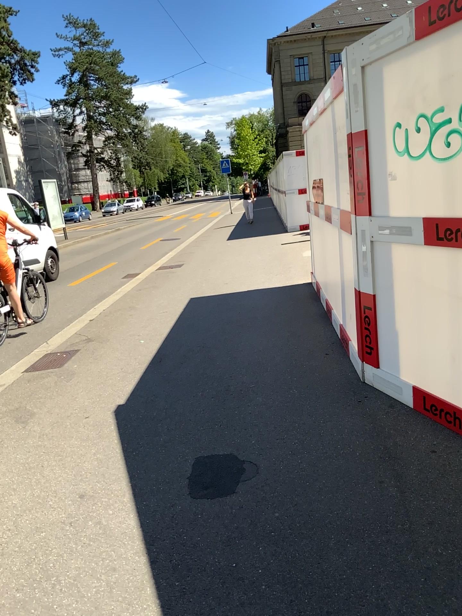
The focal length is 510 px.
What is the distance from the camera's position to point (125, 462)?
112 inches

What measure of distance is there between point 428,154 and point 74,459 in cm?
254

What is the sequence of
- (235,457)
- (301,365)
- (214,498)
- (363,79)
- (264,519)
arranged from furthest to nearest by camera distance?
(301,365)
(363,79)
(235,457)
(214,498)
(264,519)

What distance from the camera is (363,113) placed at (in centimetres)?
300

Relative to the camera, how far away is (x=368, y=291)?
3.35 m

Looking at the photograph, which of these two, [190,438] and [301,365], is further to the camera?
[301,365]

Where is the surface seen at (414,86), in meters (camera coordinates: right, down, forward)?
(0.92, -1.11, 2.58)

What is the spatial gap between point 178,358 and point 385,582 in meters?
2.92

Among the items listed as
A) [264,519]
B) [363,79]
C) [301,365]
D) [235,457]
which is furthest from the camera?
[301,365]

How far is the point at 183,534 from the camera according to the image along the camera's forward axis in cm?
217

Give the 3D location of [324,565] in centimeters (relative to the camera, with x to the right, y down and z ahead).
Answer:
(35, 97, 191)

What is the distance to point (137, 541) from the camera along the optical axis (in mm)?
2162

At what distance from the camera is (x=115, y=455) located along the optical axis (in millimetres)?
2949

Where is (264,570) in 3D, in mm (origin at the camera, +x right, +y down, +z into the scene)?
(123, 990, 1920)

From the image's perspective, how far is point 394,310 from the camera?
10.0 feet

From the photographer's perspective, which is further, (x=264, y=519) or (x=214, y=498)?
(x=214, y=498)

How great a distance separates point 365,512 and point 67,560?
4.12 ft

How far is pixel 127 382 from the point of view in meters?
4.61

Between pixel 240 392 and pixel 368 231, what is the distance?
1.40 m

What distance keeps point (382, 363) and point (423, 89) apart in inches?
64.7

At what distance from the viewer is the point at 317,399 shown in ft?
11.0

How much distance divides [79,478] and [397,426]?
176cm
